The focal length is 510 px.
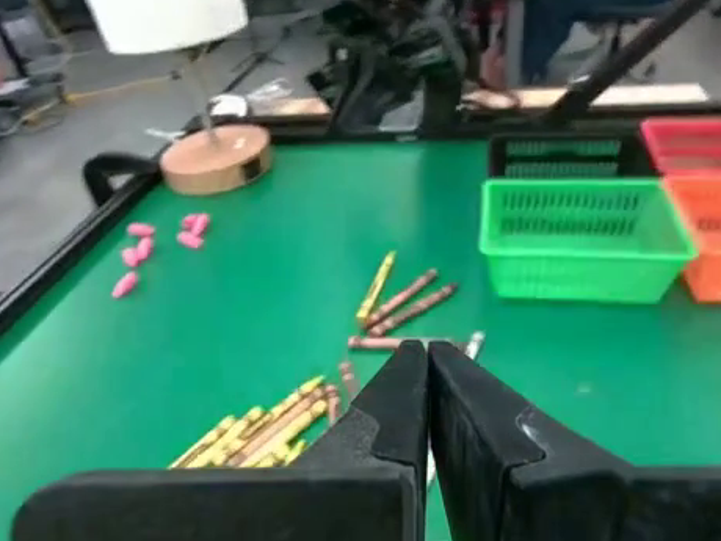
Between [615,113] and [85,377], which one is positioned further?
[615,113]

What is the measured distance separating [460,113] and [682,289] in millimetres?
371

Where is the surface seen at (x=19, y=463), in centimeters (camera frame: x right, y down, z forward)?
(-25.1, 14.2, 37.6)

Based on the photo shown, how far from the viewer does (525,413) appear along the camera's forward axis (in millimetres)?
71

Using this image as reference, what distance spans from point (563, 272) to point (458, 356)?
1.047 ft

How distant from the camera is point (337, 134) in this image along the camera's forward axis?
709 millimetres

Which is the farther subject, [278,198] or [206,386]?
[278,198]

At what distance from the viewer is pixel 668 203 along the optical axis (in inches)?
15.83

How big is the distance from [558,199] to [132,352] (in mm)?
406

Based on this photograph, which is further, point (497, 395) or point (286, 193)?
point (286, 193)

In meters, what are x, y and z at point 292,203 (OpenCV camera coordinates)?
(-0.081, -0.080, 0.611)

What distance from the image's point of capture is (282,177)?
2.174ft

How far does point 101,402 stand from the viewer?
41.3cm

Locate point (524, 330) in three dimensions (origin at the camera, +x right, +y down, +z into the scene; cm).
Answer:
(12.9, 4.7, 39.3)

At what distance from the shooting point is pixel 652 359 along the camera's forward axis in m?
0.35

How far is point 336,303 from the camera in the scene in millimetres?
456

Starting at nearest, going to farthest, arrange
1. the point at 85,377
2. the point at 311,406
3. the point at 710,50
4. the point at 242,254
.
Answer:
the point at 311,406
the point at 85,377
the point at 242,254
the point at 710,50

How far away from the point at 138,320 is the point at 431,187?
1.118 ft

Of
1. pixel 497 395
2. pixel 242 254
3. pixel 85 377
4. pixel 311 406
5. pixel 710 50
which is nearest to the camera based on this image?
pixel 497 395

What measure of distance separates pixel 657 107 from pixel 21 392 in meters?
0.76

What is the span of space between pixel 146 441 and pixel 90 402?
0.08 m

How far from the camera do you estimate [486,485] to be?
6.4cm

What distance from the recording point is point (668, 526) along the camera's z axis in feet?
0.11
